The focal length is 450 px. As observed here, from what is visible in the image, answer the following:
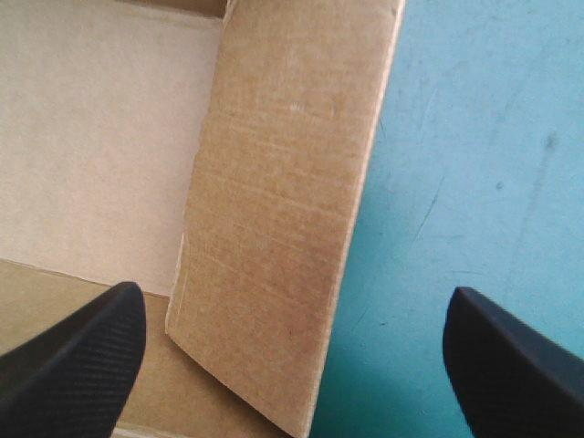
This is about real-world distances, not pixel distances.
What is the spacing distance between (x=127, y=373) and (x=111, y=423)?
1.1 centimetres

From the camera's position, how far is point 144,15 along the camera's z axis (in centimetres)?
27.1

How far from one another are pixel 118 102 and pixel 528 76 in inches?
9.47

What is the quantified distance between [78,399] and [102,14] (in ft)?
0.809

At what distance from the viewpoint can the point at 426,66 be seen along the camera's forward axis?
0.262 meters

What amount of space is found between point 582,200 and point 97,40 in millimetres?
299

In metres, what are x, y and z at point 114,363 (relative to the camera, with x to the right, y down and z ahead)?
(-0.040, 0.038, 0.103)

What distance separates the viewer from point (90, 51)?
27.4 cm

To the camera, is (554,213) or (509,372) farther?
(554,213)

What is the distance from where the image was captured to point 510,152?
261 mm

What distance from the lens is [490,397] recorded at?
3.86 inches

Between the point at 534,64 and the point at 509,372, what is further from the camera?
the point at 534,64

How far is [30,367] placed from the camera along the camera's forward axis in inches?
3.07

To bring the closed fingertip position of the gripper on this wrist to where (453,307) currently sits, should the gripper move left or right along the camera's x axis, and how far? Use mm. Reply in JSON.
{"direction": "right", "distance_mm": 40}

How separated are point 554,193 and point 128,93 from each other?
258 millimetres

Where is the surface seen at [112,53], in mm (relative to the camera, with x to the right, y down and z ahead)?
(-107, -87, 274)

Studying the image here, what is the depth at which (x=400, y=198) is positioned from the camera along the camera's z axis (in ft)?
0.881

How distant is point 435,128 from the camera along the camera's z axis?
26.4 cm

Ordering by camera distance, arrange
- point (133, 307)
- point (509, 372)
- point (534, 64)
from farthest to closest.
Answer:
point (534, 64) → point (133, 307) → point (509, 372)

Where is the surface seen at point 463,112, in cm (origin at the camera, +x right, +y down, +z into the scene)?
(10.0, -4.9, 26.2)

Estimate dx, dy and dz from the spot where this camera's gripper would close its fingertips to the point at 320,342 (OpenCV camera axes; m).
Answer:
(0.009, 0.016, 0.027)

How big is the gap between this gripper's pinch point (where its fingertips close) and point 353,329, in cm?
16.5

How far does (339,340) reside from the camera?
27.7 centimetres

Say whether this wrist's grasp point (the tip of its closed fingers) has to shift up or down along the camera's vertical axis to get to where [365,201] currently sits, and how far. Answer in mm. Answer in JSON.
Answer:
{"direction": "up", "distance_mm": 30}

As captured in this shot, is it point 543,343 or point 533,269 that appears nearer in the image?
point 543,343

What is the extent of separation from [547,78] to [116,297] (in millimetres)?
256

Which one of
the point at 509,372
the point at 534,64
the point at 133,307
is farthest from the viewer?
the point at 534,64
